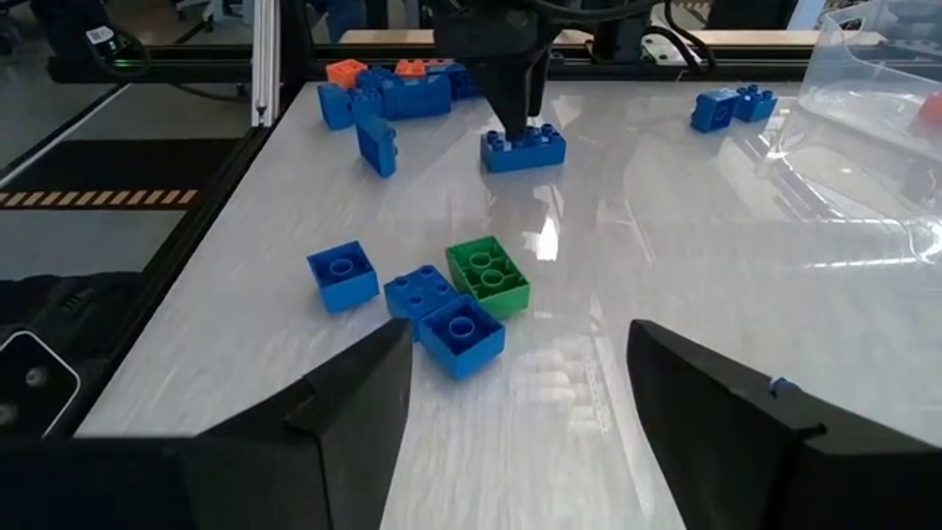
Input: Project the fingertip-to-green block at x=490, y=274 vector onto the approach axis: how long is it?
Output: 16 centimetres
